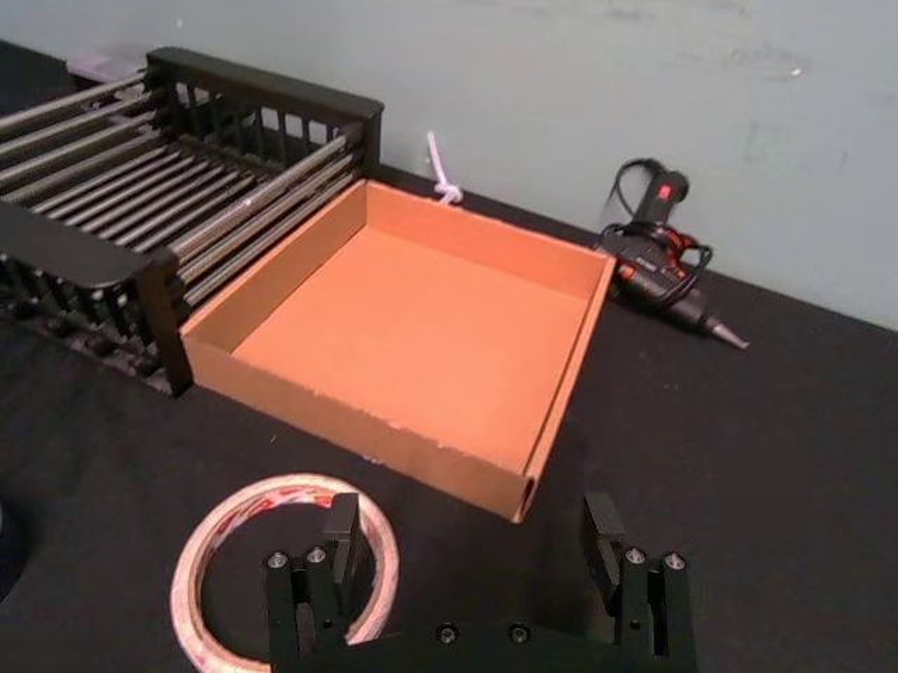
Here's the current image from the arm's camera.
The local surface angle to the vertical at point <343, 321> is 90 deg.
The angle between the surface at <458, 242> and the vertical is 2 deg.
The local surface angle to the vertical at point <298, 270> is 1 deg.
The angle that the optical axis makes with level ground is 42 deg.
